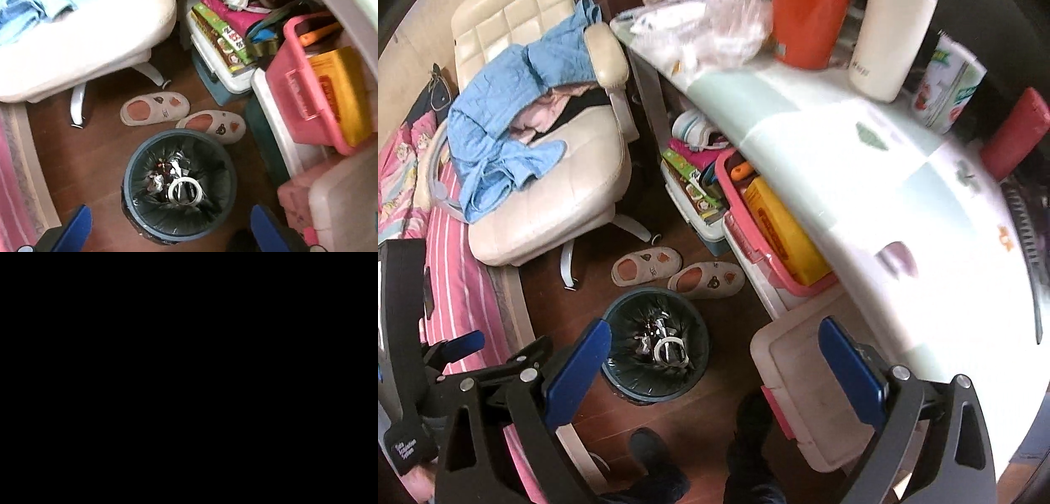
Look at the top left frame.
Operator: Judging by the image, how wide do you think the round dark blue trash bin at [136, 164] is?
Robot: around 11.3 in
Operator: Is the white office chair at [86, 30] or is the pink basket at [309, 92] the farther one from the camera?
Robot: the white office chair
